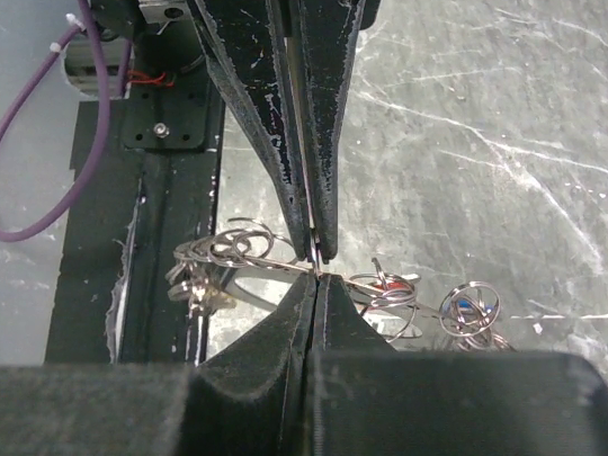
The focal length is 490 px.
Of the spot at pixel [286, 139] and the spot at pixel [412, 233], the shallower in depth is the spot at pixel [286, 139].
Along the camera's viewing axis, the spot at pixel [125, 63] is 42.7 centimeters out.
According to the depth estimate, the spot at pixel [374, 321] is 37.6 centimeters from the camera.
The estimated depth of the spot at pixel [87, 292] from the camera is 39.4 centimeters.
